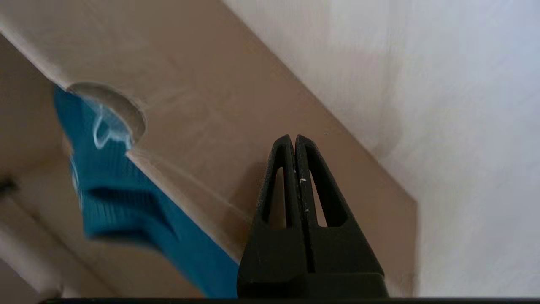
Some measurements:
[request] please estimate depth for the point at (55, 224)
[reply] about 31.3 centimeters
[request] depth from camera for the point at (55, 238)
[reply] about 30.9 centimeters
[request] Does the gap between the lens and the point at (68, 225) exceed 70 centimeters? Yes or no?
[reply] no
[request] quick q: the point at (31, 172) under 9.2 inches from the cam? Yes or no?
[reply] no
